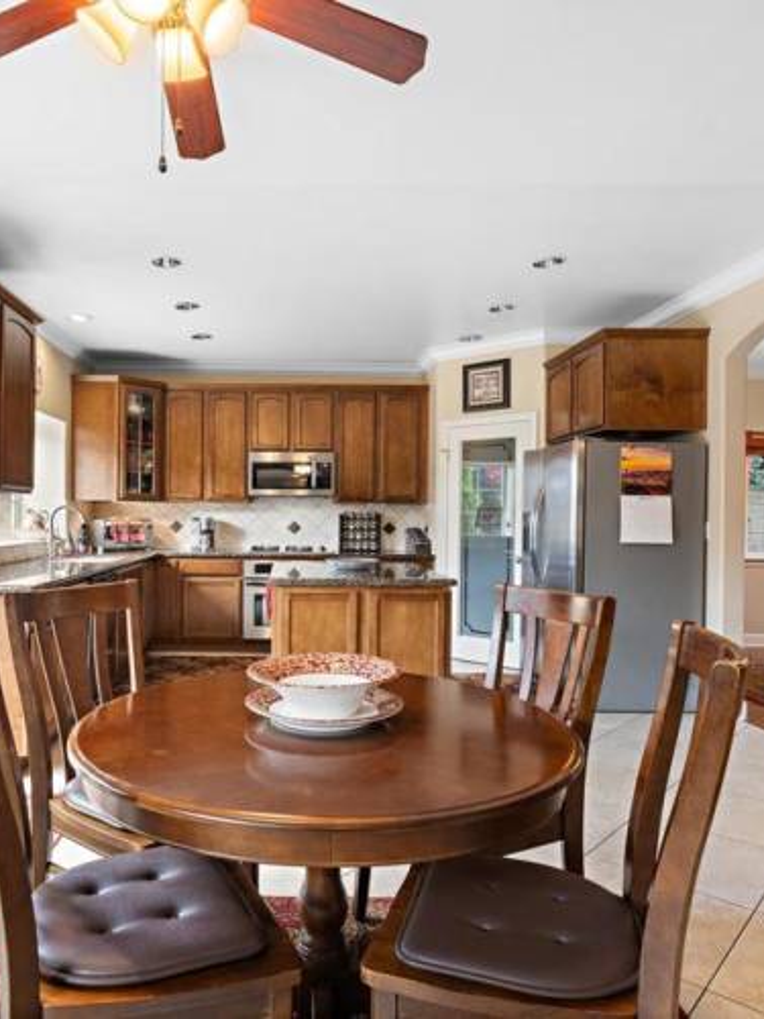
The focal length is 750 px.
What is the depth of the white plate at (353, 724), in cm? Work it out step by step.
Edges: (245, 706), (403, 706)
Physical size ≈ 32.1 cm
Size in the image = 403 − 245 = 158 px
Depth = focal length × physical size ÷ size in the image = 750 × 32.1 ÷ 158 = 152.4 cm
